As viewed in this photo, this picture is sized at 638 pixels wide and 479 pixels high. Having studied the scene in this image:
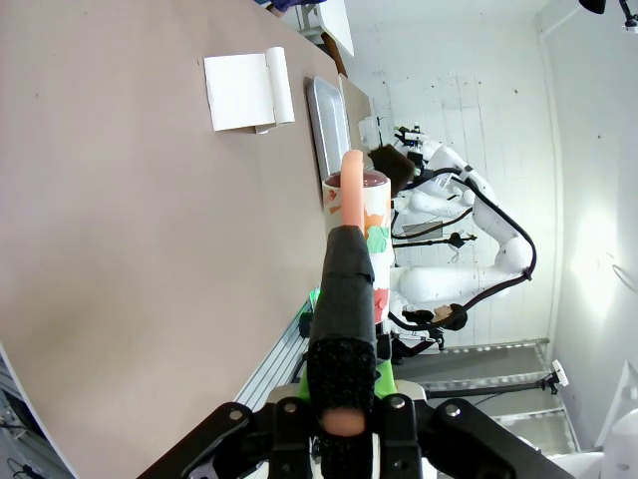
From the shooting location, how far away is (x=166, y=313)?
0.339 m

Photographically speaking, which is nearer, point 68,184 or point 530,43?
point 68,184

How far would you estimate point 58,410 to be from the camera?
0.198 meters

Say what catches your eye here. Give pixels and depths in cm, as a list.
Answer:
- white patterned mug (378,235): 20.3 cm

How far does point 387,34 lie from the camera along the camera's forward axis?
11.517 ft

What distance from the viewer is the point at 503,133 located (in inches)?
133.73

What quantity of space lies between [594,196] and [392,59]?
2.517 m

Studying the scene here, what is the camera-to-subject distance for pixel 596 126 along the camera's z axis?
2.309 m

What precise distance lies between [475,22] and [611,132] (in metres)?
1.948

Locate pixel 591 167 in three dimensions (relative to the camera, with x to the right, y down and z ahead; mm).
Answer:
(2390, -682, 2519)

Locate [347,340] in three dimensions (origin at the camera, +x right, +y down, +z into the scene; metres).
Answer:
(0.007, 0.026, 0.095)

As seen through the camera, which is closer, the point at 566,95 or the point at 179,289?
the point at 179,289

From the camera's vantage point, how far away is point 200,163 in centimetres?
41.3

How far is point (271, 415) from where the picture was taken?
0.101 m

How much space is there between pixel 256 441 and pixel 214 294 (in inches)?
13.77

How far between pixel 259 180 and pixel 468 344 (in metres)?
4.210

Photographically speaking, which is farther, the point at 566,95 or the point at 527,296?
the point at 527,296

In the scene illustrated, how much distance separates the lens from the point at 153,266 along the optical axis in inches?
12.85
